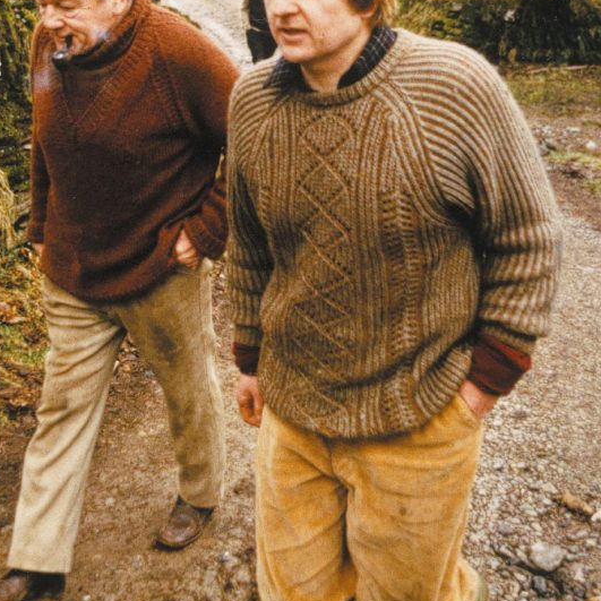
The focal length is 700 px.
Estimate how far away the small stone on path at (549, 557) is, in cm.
269.5
